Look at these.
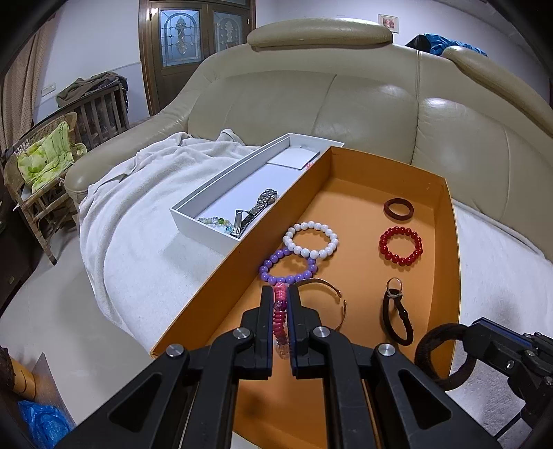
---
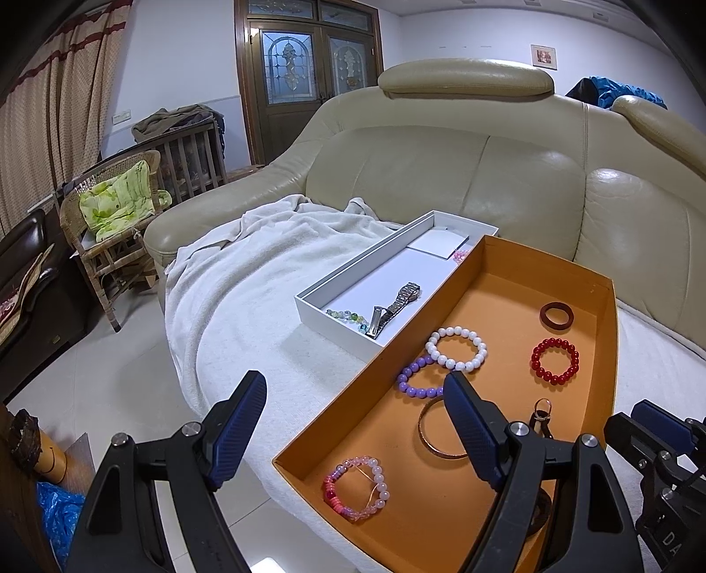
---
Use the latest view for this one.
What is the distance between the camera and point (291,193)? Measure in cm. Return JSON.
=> {"answer_cm": 74.1}
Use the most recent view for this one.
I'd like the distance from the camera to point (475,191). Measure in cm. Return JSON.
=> {"answer_cm": 45.4}
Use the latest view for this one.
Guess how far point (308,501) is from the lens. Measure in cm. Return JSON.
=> {"answer_cm": 12.9}
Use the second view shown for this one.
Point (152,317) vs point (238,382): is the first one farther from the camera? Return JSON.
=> {"answer": true}
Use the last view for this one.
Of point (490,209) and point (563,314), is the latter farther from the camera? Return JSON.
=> {"answer": false}
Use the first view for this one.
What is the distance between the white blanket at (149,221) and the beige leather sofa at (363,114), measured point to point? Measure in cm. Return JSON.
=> {"answer_cm": 49.9}
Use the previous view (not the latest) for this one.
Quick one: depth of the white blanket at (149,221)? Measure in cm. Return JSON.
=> {"answer_cm": 31.1}
